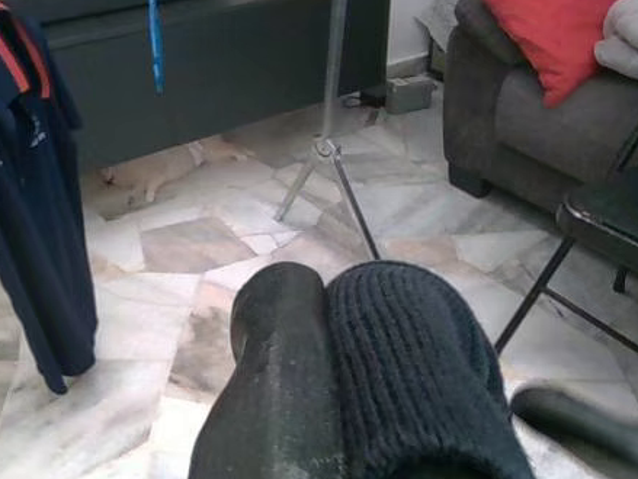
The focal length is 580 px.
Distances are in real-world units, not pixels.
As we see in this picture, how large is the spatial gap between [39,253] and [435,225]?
1023 mm

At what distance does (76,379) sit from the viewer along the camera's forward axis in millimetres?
1148

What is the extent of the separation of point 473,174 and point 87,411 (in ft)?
3.819

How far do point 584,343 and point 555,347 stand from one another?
66 millimetres

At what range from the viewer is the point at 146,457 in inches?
39.43

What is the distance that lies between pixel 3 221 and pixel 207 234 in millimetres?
751

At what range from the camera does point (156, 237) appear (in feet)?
5.118

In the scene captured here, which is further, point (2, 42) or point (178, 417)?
point (178, 417)

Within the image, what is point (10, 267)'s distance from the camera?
0.856m

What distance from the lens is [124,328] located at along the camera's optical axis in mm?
1271

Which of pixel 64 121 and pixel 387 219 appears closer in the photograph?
pixel 64 121

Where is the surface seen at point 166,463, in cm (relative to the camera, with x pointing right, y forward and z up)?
(-26.7, 99.4, -39.3)

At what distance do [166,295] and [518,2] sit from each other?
1.026 meters

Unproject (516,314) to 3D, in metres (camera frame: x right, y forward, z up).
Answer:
(0.382, 1.161, -0.147)

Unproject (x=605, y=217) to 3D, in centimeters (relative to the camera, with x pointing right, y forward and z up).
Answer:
(44.1, 93.9, 3.3)

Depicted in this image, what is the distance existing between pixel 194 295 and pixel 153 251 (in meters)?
0.221

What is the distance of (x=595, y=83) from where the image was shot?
1.319 meters

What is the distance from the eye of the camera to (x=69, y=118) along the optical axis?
3.028 feet

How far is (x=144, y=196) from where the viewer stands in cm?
170.1

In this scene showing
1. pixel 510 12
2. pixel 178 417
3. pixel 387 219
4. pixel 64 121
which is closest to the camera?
pixel 64 121

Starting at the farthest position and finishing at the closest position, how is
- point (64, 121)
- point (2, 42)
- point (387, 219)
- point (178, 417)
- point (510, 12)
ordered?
point (387, 219)
point (510, 12)
point (178, 417)
point (64, 121)
point (2, 42)

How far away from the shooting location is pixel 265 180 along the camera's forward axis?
1796mm

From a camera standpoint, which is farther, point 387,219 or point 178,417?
point 387,219
